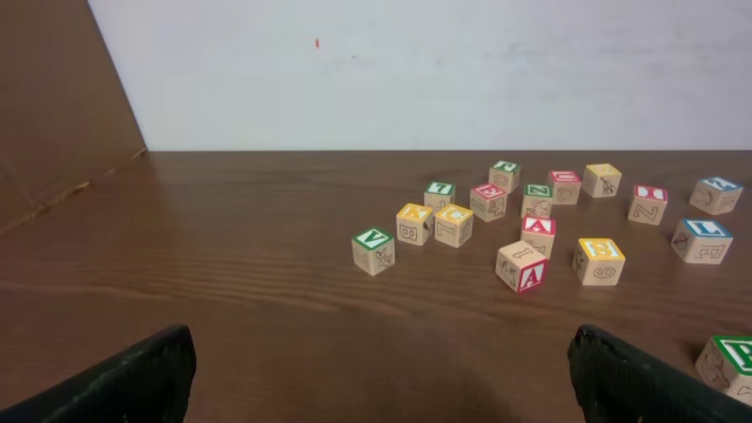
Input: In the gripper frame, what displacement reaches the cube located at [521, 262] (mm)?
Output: right 120 / down 108 / forward 200
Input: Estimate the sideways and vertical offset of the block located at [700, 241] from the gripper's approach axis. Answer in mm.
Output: right 288 / down 100
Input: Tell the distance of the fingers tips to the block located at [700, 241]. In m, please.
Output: 0.376
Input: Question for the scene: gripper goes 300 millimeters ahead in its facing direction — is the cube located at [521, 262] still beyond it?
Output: No
